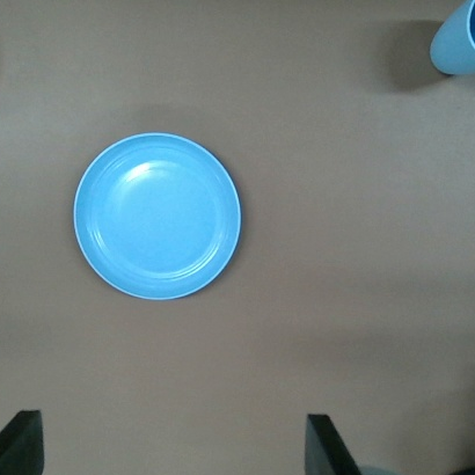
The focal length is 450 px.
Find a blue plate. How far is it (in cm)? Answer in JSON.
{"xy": [156, 210], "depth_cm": 54.7}
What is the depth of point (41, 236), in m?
0.565
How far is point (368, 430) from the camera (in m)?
0.600
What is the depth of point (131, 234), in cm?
55.3
